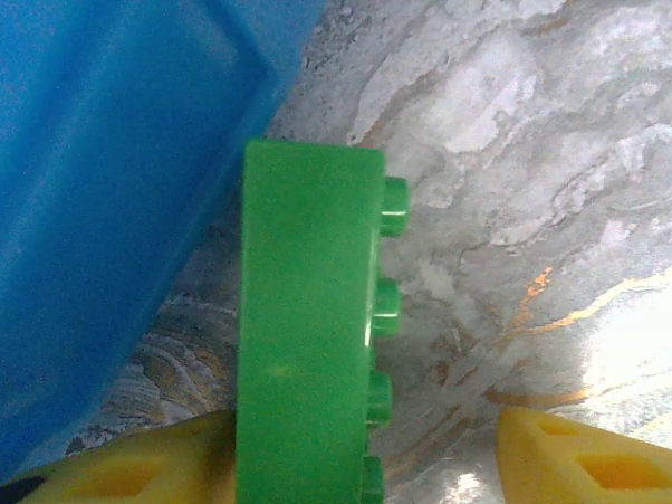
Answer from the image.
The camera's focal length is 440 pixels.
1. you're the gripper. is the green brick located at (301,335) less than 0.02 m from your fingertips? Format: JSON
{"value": false}
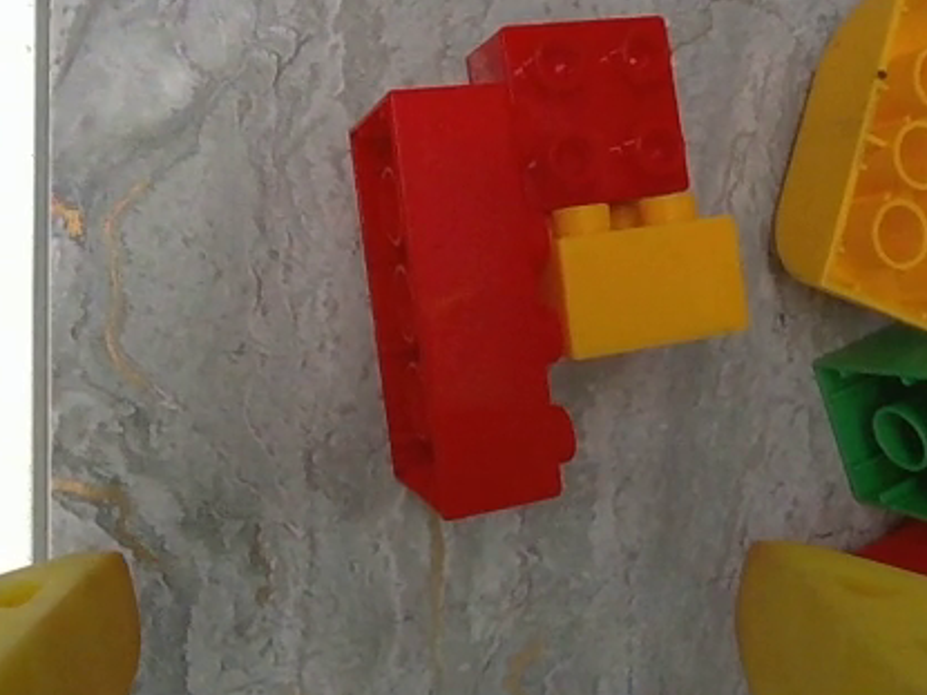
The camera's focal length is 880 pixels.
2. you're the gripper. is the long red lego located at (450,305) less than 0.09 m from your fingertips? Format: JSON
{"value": true}
